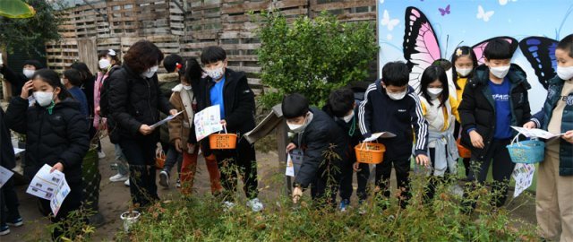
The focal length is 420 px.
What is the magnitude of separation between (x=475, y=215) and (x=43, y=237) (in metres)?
3.49

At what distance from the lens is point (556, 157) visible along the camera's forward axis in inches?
118

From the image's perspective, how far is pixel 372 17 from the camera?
5.92m

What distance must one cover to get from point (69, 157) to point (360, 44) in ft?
12.0

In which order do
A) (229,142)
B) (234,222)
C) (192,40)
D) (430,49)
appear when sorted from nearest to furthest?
(234,222)
(229,142)
(430,49)
(192,40)

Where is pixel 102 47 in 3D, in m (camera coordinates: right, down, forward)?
(-5.39, -2.14, 12.37)

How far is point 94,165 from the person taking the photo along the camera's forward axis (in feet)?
13.3

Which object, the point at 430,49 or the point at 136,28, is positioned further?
the point at 136,28

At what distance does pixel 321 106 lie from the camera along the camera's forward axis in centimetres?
550

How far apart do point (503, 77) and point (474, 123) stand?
426mm

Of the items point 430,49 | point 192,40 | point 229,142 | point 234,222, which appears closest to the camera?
point 234,222

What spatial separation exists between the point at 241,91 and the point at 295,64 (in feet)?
6.57

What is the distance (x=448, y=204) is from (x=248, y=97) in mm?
2074

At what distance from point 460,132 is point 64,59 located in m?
14.0

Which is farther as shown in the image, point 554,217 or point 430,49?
point 430,49

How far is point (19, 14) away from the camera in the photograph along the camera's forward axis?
16.7ft

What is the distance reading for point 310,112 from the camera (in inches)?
135

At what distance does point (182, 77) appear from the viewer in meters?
4.23

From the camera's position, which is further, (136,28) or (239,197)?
(136,28)

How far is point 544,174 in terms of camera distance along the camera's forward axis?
3.12m

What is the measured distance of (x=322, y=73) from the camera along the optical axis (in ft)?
18.6

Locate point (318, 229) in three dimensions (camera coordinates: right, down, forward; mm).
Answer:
(208, 711, 2760)

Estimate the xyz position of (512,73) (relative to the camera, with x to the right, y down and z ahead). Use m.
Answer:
(1.80, -0.37, 3.37)
